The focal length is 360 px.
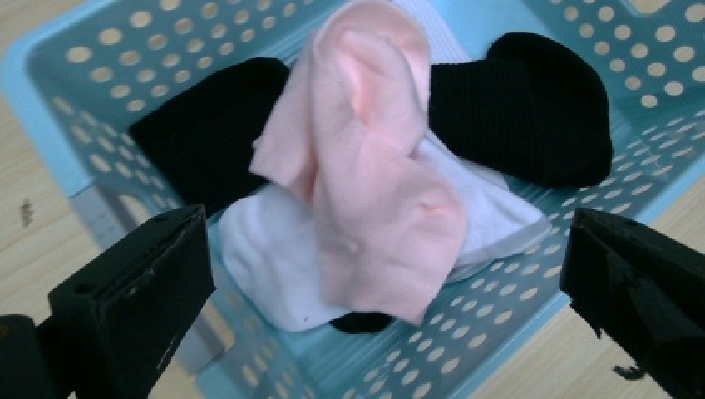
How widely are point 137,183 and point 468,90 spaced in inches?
6.88

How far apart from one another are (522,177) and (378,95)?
3.76 inches

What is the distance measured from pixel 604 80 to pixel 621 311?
229mm

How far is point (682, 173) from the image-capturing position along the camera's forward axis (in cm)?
15.4

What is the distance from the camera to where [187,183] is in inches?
8.08

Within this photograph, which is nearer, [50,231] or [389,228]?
[389,228]

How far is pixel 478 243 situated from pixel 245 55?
0.582 ft

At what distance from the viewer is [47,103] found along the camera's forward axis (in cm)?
13.9

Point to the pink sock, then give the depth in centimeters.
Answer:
(366, 167), 17.2 centimeters

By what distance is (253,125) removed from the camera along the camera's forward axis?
21.7cm

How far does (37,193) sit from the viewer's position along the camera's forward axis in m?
0.21

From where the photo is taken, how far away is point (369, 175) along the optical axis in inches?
6.78

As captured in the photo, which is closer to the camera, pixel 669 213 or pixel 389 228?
pixel 389 228

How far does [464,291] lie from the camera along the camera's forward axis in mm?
201

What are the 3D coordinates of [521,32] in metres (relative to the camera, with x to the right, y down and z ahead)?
(0.109, -0.108, 0.231)

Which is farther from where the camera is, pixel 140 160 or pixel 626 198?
pixel 140 160

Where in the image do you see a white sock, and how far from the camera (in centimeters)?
(266,266), 20.3 centimeters

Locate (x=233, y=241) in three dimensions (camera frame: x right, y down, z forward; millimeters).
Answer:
(-67, 24, 203)

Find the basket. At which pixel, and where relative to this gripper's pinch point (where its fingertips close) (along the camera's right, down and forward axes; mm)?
(50,75), offset (-136, -60, 37)

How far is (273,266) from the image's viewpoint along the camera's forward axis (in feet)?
0.67
